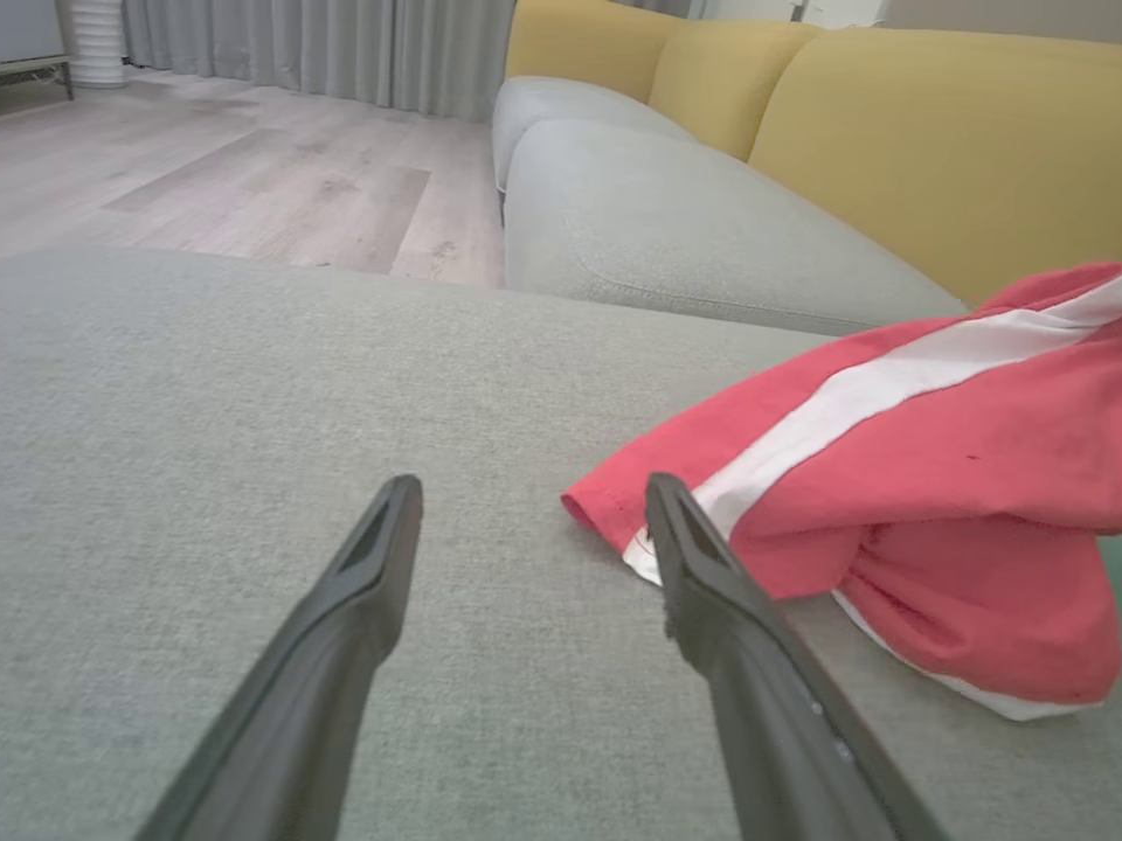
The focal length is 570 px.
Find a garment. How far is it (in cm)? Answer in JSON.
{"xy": [950, 467], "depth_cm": 18.5}
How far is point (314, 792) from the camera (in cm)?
6.0
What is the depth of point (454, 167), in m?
2.257
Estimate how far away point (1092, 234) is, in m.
0.619
